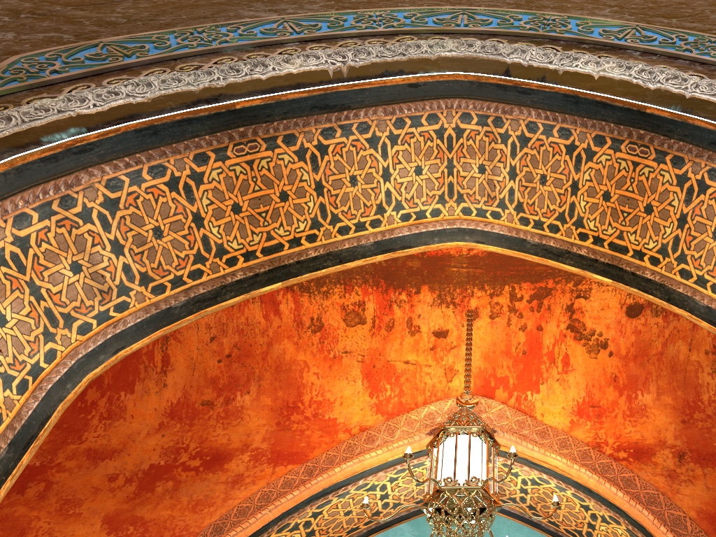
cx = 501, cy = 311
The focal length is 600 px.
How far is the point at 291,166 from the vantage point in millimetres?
3205

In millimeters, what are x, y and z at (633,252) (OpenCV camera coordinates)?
(765, -346, 3488)

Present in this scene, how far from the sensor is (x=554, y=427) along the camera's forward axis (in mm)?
5391

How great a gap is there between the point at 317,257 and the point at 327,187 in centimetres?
46

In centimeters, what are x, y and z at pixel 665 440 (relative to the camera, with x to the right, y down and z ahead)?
(149, 116, 534)

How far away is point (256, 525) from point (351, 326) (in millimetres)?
1806

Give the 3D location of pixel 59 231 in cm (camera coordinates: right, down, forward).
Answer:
(-196, -35, 264)

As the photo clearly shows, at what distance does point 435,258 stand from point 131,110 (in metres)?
2.55

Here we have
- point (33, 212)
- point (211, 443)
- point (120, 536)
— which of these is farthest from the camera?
point (211, 443)

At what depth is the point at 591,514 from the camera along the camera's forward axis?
17.1 feet

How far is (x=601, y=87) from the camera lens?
123 inches

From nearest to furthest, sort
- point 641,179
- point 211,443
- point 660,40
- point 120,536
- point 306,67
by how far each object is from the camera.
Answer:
point 306,67 < point 641,179 < point 660,40 < point 120,536 < point 211,443

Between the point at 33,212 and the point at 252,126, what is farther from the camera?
the point at 252,126

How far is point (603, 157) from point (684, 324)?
2761 mm

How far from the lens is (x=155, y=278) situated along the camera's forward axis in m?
3.09

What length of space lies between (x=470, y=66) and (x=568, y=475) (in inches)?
133

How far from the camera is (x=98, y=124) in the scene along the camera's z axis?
8.62 ft

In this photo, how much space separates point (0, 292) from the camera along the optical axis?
2463mm

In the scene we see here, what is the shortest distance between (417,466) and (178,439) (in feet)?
6.84

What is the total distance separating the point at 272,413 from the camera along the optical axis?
534 centimetres

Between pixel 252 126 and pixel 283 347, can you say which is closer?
pixel 252 126

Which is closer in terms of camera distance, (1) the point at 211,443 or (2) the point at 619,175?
(2) the point at 619,175

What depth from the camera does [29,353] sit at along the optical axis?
2.64 meters
